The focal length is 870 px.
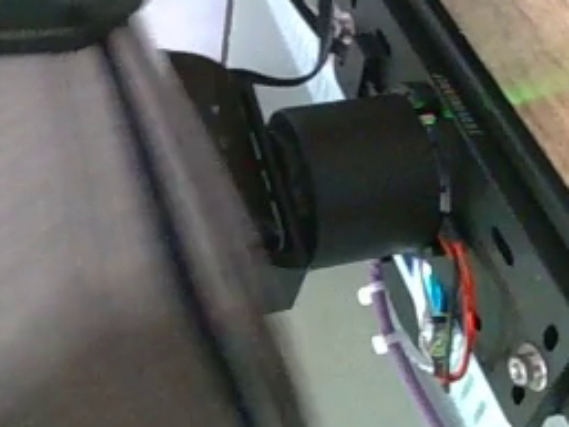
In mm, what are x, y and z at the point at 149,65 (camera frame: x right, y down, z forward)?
(-12, -14, 78)

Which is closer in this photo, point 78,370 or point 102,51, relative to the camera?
point 78,370

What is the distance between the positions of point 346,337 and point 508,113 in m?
0.231

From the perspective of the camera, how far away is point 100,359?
0.051 meters

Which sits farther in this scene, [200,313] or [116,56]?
[116,56]

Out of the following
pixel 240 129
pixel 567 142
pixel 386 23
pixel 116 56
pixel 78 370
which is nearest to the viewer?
pixel 78 370

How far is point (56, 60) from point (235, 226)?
0.030 m

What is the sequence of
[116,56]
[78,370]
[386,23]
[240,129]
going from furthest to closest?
1. [386,23]
2. [240,129]
3. [116,56]
4. [78,370]

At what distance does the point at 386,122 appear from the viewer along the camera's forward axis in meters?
0.317

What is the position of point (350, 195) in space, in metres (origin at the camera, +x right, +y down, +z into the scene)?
(0.023, -0.007, 0.306)

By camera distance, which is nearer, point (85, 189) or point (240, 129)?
point (85, 189)

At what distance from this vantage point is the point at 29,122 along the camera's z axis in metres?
0.069

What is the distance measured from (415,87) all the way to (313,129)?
5.0cm

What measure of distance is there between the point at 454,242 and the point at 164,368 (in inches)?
11.11

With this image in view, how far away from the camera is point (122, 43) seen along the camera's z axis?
0.266 feet

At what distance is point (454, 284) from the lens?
1.094 feet

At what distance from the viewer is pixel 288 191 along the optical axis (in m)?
0.311

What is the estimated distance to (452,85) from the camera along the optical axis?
0.325 meters

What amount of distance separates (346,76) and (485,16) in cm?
11.1

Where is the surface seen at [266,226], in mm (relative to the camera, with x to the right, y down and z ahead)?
(-6, 4, 297)

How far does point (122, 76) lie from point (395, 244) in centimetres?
25.6

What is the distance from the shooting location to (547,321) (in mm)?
282

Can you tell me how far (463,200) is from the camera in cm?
31.7
